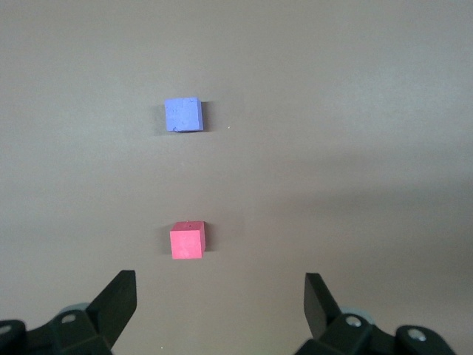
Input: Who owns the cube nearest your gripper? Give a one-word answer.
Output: Unknown
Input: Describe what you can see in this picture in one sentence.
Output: Two small cubes, one blue and one pink, sit apart on a plain grey surface, with the black fingers of my gripper at the bottom edge.
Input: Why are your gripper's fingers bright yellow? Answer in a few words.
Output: They aren't yellow; they're black.
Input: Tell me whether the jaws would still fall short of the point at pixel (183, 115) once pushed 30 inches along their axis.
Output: no
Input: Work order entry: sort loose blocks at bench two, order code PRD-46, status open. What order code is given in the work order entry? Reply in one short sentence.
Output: The order code is PRD-46.
